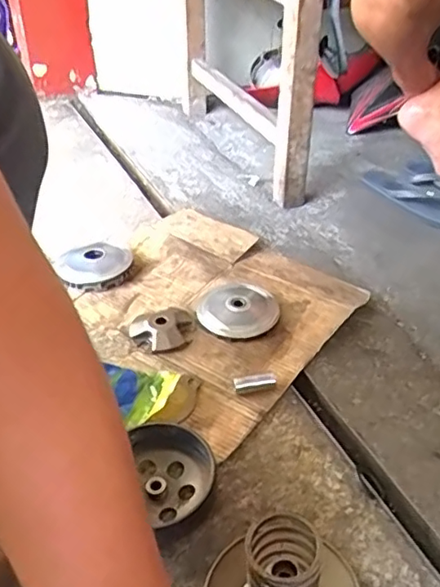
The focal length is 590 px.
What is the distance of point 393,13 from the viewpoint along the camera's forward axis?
0.87 m

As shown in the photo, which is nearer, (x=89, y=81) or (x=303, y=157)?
(x=303, y=157)

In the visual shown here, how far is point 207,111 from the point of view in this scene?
171.6 cm

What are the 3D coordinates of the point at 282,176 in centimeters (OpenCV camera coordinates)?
(13.0, -24.3, 123.7)

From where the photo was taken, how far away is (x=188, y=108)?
5.675ft

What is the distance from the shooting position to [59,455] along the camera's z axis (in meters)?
0.26

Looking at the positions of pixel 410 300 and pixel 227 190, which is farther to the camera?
pixel 227 190

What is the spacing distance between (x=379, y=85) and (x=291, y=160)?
1.926ft

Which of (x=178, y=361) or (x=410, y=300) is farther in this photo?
(x=410, y=300)

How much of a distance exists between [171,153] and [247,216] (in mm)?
332

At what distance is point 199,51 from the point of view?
1.60 m

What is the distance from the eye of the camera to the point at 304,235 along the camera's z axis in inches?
45.44

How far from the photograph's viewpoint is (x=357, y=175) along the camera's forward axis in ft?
4.52

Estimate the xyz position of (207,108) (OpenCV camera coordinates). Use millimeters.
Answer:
(-35, -529, 1719)

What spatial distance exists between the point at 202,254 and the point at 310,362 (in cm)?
30.5

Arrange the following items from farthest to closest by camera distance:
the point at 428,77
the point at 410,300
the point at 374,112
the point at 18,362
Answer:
1. the point at 374,112
2. the point at 428,77
3. the point at 410,300
4. the point at 18,362

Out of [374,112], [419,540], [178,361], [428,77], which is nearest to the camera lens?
[419,540]

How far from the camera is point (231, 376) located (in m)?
0.76

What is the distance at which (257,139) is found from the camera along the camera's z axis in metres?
1.59

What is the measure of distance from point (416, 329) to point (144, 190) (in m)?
0.60

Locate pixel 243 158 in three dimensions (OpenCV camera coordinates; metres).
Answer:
(0.060, -0.337, 1.492)

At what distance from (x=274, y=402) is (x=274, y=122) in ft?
2.34

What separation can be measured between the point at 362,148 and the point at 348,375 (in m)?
0.90
